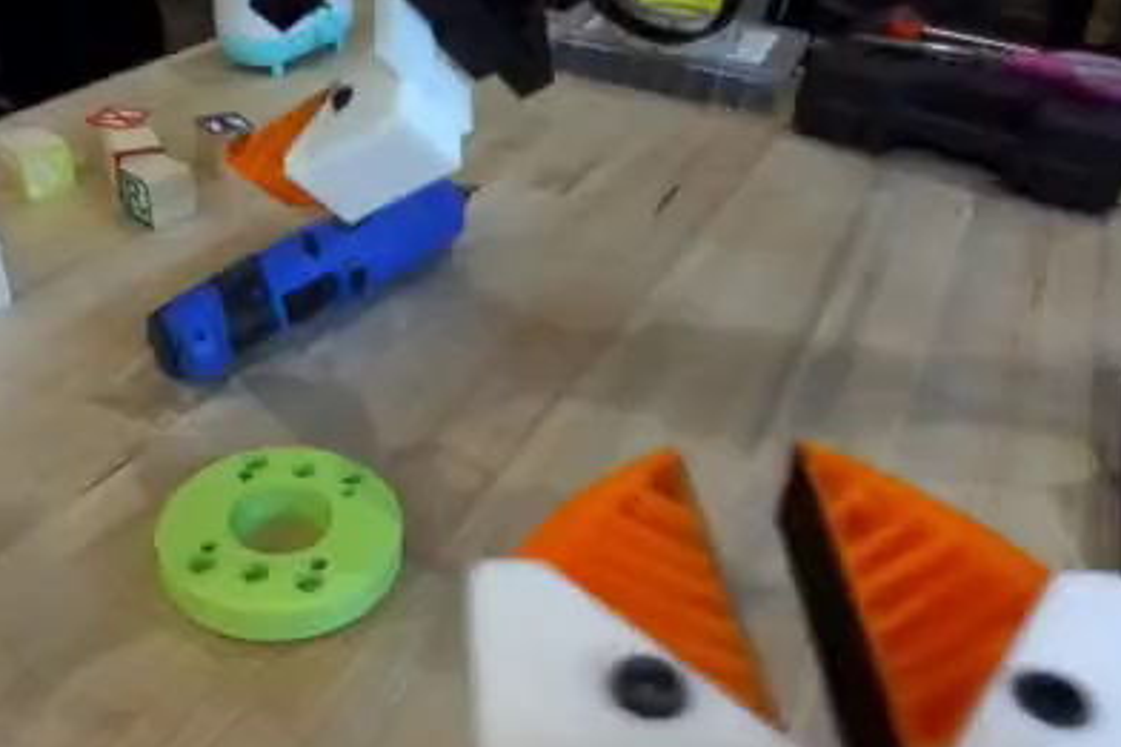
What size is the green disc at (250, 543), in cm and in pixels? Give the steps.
Real size ~ 8.6 cm
Endpoints: (155, 543), (401, 543)
Size in pixels = 401 - 155 = 246 px
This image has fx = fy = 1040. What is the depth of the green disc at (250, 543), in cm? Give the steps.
Depth = focal length * real size / size in pixels = 1040 * 8.6 / 246 = 36.4 cm
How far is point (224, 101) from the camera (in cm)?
74.7
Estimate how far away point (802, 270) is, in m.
0.612
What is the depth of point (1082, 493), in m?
0.465
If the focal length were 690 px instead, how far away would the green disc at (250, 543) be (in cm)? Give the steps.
Depth = focal length * real size / size in pixels = 690 * 8.6 / 246 = 24.1 cm
